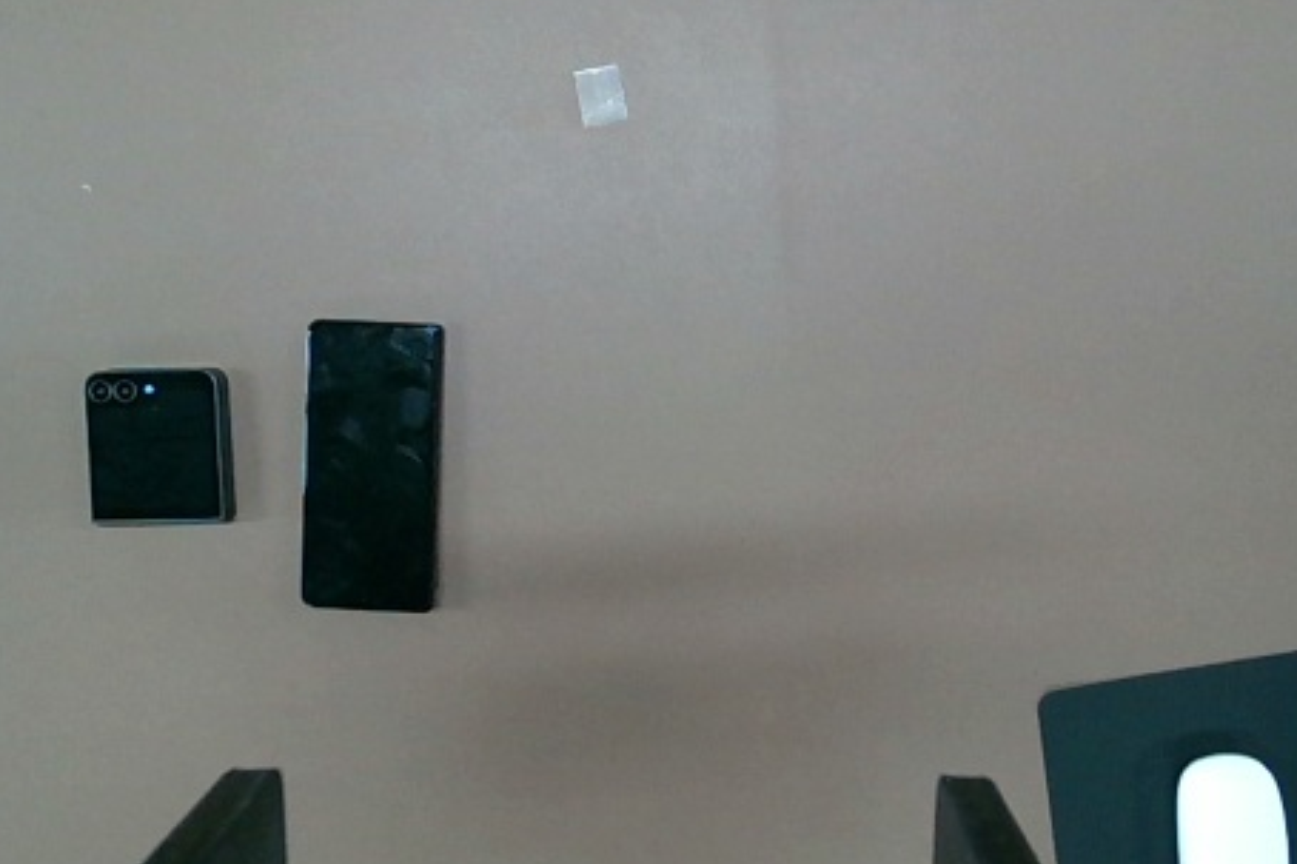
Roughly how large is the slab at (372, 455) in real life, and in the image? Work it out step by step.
True size ≈ 15.6 cm
Edge pixels: (368, 608), (377, 323)
Apparent size = sqrt((377 - 368)^2 + (608 - 323)^2) = 285 px
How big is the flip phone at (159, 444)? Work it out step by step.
True size ≈ 8.3 cm
Edge pixels: (159, 369), (159, 523)
Apparent size = 523 - 369 = 154 px
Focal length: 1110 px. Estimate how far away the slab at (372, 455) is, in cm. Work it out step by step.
Distance from the camera = focal length * true size / apparent size = 1110 * 15.6 / 285 = 60.8 cm
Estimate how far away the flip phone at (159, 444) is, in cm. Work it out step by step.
Distance from the camera = focal length * true size / apparent size = 1110 * 8.3 / 154 = 59.8 cm
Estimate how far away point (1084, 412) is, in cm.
60.6
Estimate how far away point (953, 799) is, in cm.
14.5
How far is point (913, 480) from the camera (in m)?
0.608
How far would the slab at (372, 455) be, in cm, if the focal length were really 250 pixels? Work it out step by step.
Distance from the camera = focal length * true size / apparent size = 250 * 15.6 / 285 = 13.7 cm
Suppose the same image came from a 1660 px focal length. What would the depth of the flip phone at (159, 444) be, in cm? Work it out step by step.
Distance from the camera = focal length * true size / apparent size = 1660 * 8.3 / 154 = 89.5 cm
